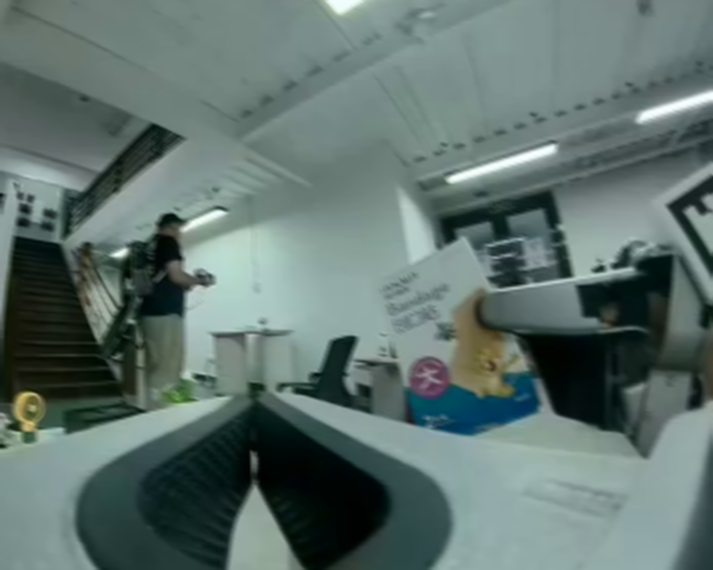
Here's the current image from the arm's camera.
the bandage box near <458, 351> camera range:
0.22 m
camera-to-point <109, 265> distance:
4.69 m
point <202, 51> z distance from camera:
1.53 m
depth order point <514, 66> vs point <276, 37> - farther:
point <514, 66>
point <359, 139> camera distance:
3.05 m
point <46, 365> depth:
2.26 m
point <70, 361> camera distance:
2.56 m
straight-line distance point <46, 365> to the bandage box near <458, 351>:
4.07 m
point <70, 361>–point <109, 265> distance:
2.92 m
